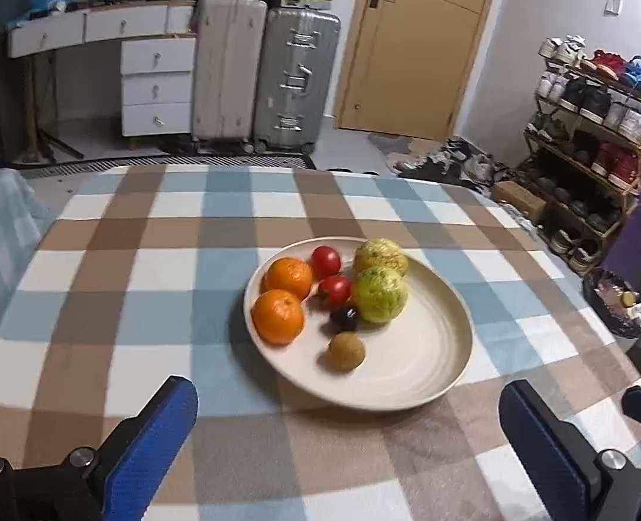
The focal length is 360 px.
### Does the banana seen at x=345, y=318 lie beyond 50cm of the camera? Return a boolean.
This image doesn't seem to have a banana in it.

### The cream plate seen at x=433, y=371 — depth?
28.5cm.

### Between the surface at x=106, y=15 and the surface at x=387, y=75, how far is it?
175.5cm.

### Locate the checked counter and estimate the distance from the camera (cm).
x=132, y=282, 31.8cm

